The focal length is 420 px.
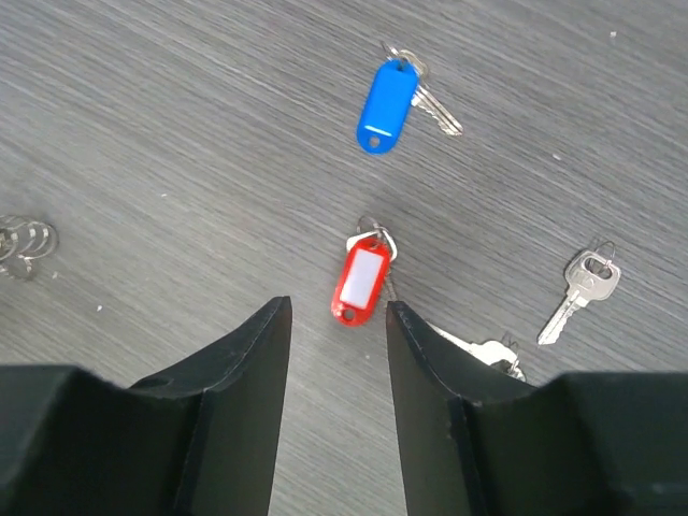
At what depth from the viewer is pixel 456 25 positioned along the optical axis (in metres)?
0.21

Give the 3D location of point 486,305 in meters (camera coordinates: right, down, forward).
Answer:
(0.073, 0.025, 0.217)

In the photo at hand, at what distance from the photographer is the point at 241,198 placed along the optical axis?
0.23 m

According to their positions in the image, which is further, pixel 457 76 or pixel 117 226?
pixel 117 226

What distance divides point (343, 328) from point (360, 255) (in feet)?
0.14

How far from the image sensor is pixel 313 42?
225 mm

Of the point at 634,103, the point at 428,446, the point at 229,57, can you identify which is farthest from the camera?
the point at 229,57

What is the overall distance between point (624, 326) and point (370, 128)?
6.41 inches

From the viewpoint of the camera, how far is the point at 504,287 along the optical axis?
0.709 ft

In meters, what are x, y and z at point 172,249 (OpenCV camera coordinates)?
(-0.099, -0.004, 0.239)

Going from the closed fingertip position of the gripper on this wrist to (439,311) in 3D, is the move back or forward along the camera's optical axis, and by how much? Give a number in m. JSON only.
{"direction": "forward", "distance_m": 0.071}

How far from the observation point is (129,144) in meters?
0.24

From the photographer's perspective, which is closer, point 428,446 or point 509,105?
point 428,446

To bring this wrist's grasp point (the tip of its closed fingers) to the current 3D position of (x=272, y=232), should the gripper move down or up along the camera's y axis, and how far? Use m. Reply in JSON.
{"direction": "up", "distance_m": 0.032}

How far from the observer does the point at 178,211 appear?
23.8 cm

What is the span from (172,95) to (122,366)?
160mm

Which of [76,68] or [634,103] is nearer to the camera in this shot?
[634,103]

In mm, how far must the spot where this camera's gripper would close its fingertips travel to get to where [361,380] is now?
93

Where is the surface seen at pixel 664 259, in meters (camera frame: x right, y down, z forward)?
(0.157, 0.001, 0.205)

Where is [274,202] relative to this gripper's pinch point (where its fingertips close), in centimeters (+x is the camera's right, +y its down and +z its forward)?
(-3.6, -4.8, 8.1)

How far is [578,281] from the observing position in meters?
0.21

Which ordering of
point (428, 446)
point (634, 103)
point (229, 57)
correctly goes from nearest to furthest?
1. point (428, 446)
2. point (634, 103)
3. point (229, 57)

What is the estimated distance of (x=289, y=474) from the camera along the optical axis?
0.771 ft

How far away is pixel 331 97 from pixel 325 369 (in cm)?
14.7

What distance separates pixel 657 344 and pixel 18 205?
0.36 meters

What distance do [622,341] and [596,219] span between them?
0.06m

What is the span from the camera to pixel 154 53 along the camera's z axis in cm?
23.7
